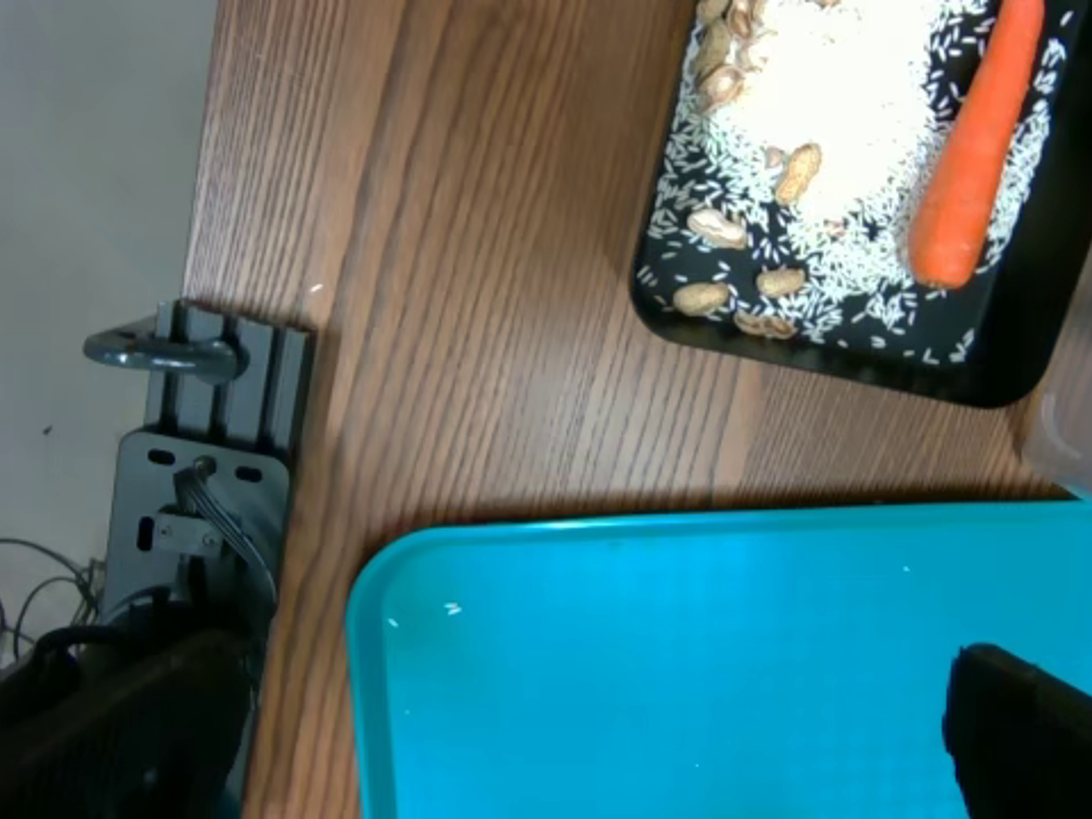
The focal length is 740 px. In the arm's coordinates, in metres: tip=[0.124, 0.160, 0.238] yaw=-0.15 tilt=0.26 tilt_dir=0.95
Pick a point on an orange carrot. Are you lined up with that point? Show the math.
Orange carrot: pixel (952, 224)
Where the gripper would land: (532, 363)
Error right in the image ≈ 0.176 m
Error up in the image ≈ 0.064 m
Image right, in the arm's axes = (cos(yaw), sin(yaw)) = (cos(-0.15), sin(-0.15)) = (0.989, -0.149)
Image up, in the arm's axes = (-sin(yaw), cos(yaw)) = (0.149, 0.989)
Move = error right × image right + error up × image up = 0.176 × (0.989, -0.149) + 0.064 × (0.149, 0.989) = (0.184, 0.037) m
Target = tip + move = (0.124, 0.160) + (0.184, 0.037) = (0.308, 0.197) m
Length of the move = √(0.184² + 0.037²) = 0.188 m
Lined up (within 0.02 m)? 0.188 ≥ 0.02, so no
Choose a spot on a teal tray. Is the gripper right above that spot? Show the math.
Teal tray: pixel (665, 667)
Where the gripper would land: (532, 363)
Error right in the image ≈ 0.066 m
Error up in the image ≈ -0.157 m
Image right, in the arm's axes = (cos(yaw), sin(yaw)) = (cos(-0.15), sin(-0.15)) = (0.989, -0.149)
Image up, in the arm's axes = (-sin(yaw), cos(yaw)) = (0.149, 0.989)
Move = error right × image right + error up × image up = 0.066 × (0.989, -0.149) + (-0.157) × (0.149, 0.989) = (0.042, -0.165) m
Target = tip + move = (0.124, 0.160) + (0.042, -0.165) = (0.166, -0.005) m
Length of the move = √(0.042² + (-0.165)²) = 0.170 m
Lined up (within 0.02 m)? 0.170 ≥ 0.02, so no
